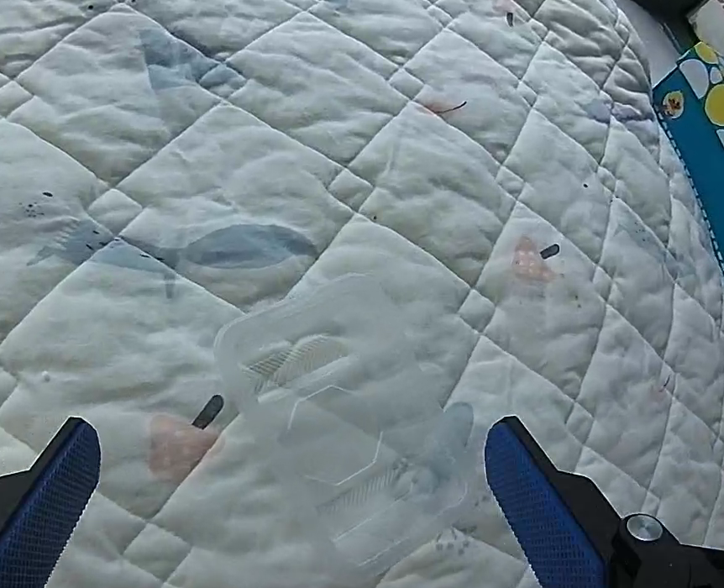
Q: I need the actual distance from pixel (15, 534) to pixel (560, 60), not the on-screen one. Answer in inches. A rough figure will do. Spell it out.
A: Fifteen inches.
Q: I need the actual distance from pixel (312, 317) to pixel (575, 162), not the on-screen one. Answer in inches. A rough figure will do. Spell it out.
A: Eight inches.
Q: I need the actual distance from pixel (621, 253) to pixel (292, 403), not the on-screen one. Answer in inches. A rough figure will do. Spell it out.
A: Nine inches.
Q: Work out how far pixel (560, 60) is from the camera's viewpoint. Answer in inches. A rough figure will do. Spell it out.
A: Thirteen inches.
